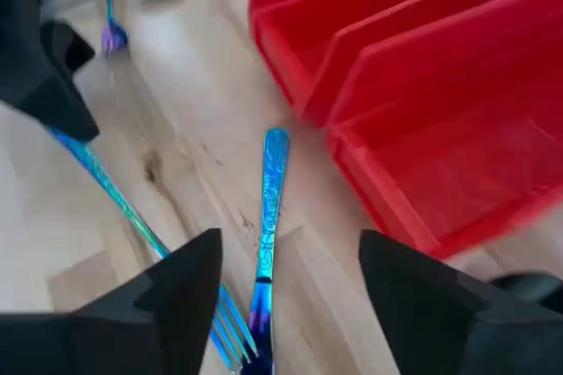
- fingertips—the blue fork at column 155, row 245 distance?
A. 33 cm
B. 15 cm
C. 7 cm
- B.
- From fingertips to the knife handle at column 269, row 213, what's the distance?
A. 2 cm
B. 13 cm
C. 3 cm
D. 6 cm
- B.
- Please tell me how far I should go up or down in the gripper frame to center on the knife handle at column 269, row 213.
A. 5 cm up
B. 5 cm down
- B.
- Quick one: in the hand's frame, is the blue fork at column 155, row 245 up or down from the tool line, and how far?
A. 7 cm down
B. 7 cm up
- A.
